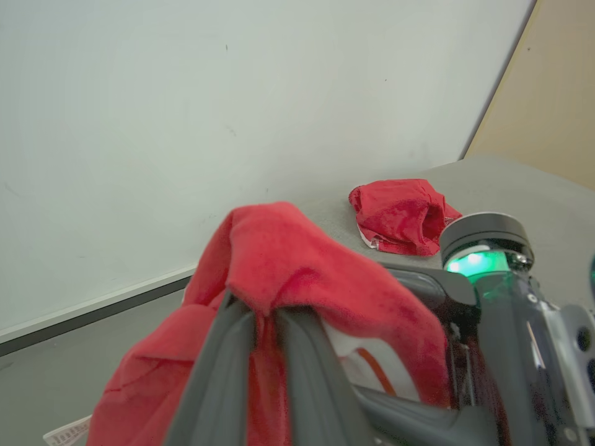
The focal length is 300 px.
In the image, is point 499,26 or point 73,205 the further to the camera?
point 499,26

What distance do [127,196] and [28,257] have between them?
0.713 ft

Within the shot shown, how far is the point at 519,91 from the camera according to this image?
1.373m

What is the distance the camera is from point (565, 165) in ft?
4.329

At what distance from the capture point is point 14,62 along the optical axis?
0.384 meters

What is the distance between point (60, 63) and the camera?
16.63 inches

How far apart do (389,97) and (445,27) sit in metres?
0.291

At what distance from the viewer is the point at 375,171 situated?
1194mm

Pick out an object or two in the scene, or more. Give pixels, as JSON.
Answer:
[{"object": "cloth", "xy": [296, 260]}]

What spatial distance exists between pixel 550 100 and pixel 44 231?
1758 millimetres

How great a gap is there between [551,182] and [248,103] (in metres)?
0.847

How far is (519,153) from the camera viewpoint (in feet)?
4.668

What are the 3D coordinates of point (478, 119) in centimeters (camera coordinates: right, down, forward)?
(87.9, -50.8, 159.5)

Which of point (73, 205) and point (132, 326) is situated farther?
point (132, 326)

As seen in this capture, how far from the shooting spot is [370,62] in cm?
88.6

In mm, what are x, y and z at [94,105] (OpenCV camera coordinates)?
(-346, -203, 479)

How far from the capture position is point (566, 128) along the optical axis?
1.290 meters

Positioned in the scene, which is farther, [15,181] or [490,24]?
[490,24]
